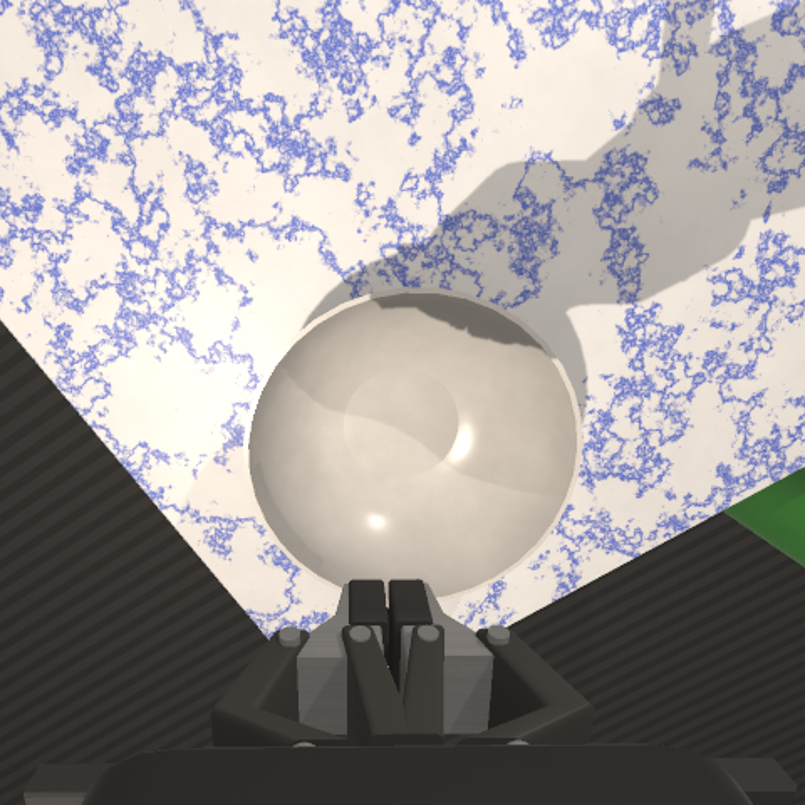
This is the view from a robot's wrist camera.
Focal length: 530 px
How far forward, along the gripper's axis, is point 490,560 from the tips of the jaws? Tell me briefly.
Point 490,560: 7.0in.
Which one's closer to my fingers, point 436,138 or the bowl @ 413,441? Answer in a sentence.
The answer is the bowl.
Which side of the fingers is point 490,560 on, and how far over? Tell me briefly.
About 3.2in to the right.
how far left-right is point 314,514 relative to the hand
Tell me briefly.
1.2in to the left to line up with point 314,514.
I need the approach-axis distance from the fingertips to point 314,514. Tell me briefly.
Close to 7.8in.
